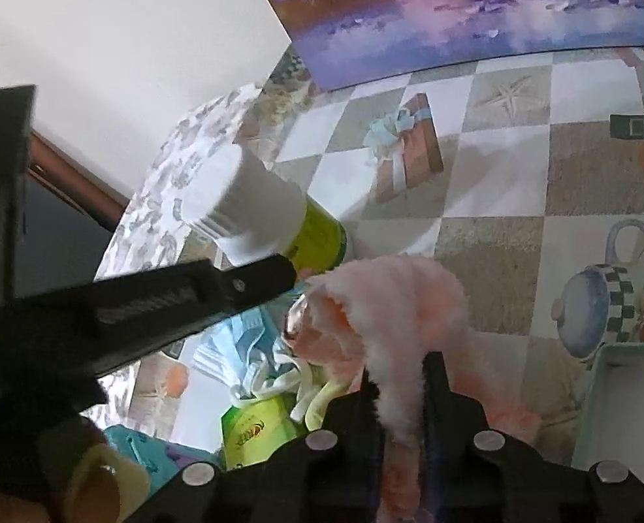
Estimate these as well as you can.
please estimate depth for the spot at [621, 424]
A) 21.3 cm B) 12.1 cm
B) 12.1 cm
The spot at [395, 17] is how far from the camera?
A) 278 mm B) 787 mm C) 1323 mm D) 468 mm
A) 278 mm
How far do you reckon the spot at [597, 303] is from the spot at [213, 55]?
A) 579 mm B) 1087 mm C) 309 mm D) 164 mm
A) 579 mm
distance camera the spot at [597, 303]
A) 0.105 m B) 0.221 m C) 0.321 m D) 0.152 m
D) 0.152 m
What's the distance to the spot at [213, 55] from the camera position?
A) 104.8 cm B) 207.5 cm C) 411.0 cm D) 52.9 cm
D) 52.9 cm
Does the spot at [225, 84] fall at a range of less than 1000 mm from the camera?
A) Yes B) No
A) Yes
